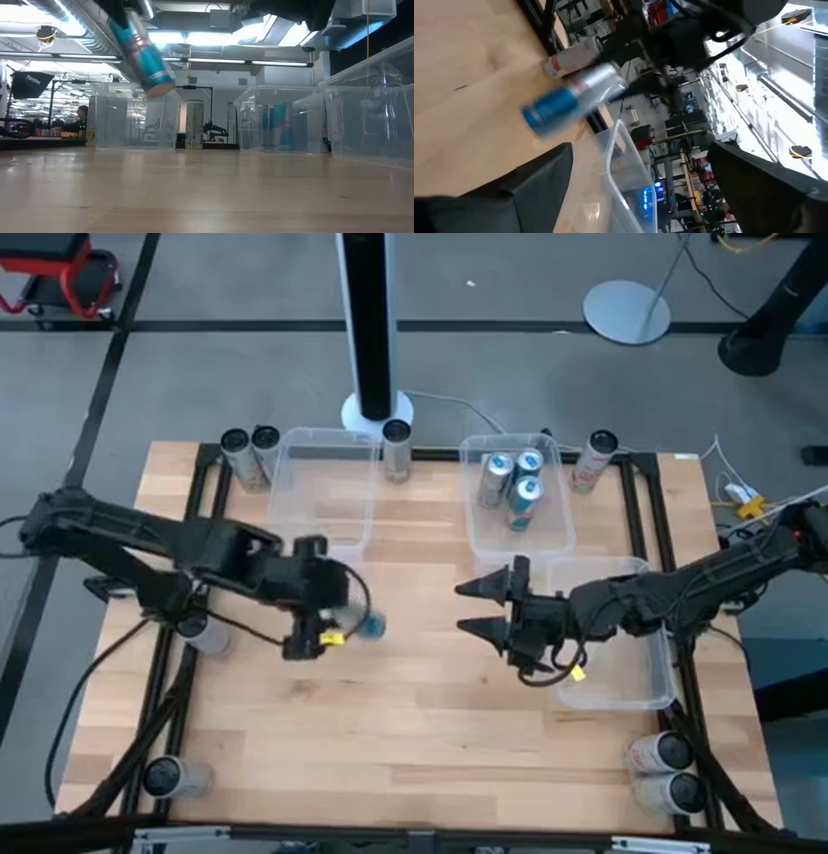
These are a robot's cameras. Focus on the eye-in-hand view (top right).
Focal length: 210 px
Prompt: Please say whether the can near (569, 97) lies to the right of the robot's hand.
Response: no

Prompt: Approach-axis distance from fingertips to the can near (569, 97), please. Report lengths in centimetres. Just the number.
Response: 15.2

